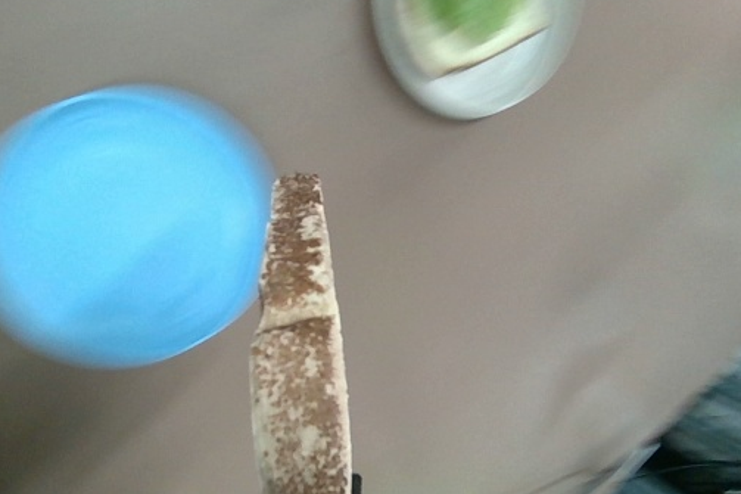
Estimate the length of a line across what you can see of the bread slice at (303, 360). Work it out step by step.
True size ≈ 2.0 cm
Endpoints: (250, 364), (343, 358)
Size in the image = √((343 - 250)² + (364 - 358)²) = 93 px
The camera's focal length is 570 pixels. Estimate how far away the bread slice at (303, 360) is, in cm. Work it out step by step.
Distance = focal length · true size / size in the image = 570 · 2.0 / 93 = 12.3 cm
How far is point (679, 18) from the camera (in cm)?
63.1
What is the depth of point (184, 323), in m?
0.459
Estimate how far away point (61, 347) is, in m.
0.417
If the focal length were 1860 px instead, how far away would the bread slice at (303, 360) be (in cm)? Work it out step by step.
Distance = focal length · true size / size in the image = 1860 · 2.0 / 93 = 40.0 cm
